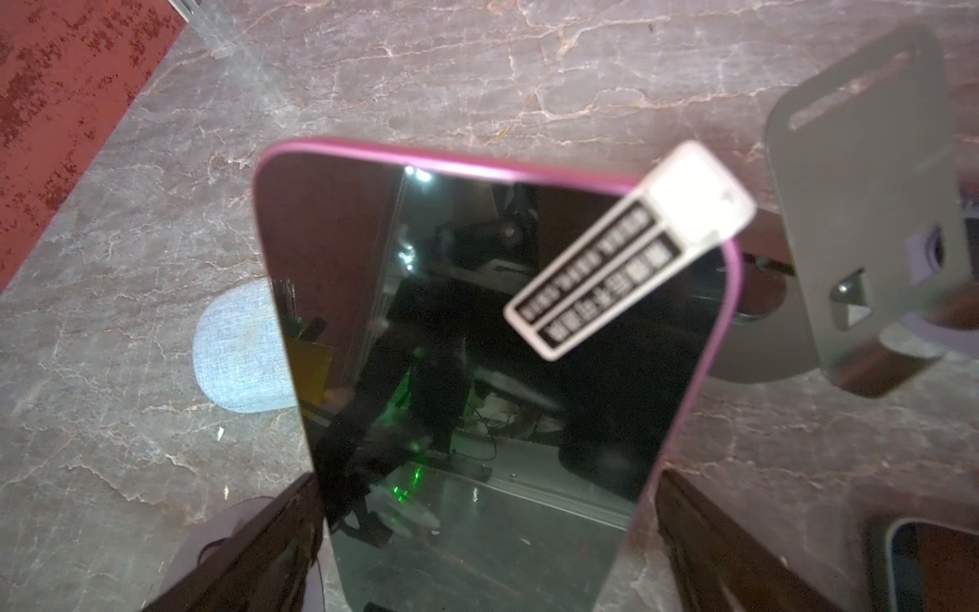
How much should the hand move up or down, in its own frame, to line up with the phone at (492, 371)? Tell me briefly. Answer: It's 5.3 cm up.
how much do we translate the arm in the plane normal to the approach direction to target the empty grey stand at (868, 212)
Tell me briefly. Answer: Approximately 11.3 cm right and 6.3 cm up.
L/R offset to the phone at (492, 371) from the tips? Tell me briefly. Answer: I'd say 0.2 cm right.
Advance the TCP 8.1 cm along its approach direction: would it remain short of the empty grey stand at (868, 212)? Answer yes or no. Answer: No
